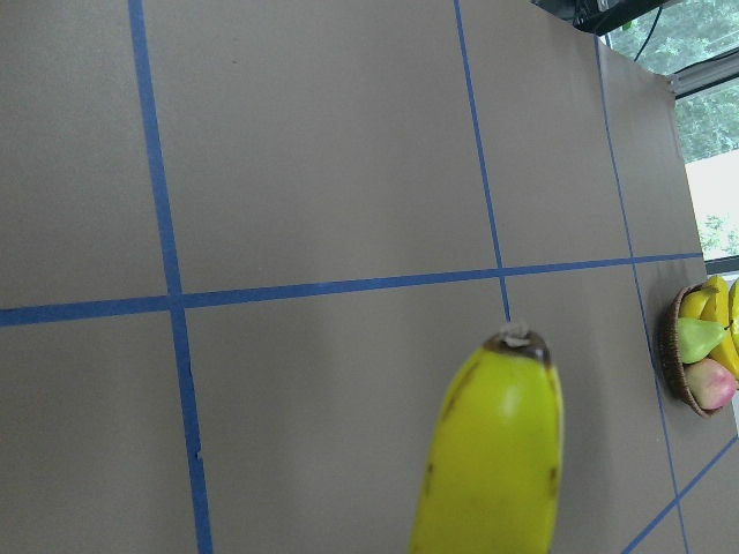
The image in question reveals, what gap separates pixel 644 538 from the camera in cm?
77.8

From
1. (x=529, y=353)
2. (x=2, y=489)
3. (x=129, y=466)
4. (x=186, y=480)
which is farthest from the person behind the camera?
(x=186, y=480)

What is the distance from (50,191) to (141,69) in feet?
0.362

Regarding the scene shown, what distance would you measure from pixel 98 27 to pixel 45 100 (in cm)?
6.8

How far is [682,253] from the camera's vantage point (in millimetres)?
1079

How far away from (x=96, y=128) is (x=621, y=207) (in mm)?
822

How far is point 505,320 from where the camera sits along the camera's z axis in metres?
0.622

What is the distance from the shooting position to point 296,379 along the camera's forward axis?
0.418m

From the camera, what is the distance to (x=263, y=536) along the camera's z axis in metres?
0.380

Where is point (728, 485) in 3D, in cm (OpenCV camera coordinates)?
(70.7, 40.7, 105.1)

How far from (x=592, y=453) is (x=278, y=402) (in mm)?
497

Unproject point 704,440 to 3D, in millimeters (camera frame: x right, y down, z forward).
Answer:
(629, 303, 1002)

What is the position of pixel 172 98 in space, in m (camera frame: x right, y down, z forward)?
(-0.141, -0.129, 0.384)

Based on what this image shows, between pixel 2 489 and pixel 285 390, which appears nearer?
pixel 2 489

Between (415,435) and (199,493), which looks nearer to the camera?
(199,493)

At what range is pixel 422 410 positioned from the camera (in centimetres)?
50.6

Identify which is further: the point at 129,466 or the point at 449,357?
the point at 449,357

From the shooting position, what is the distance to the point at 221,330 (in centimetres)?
38.1

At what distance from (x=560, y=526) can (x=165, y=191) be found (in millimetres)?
574

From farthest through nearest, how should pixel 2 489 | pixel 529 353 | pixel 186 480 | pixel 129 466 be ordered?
pixel 186 480, pixel 129 466, pixel 2 489, pixel 529 353

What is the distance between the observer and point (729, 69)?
3.665 ft

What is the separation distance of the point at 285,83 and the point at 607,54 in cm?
75.8

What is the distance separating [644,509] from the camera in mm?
790
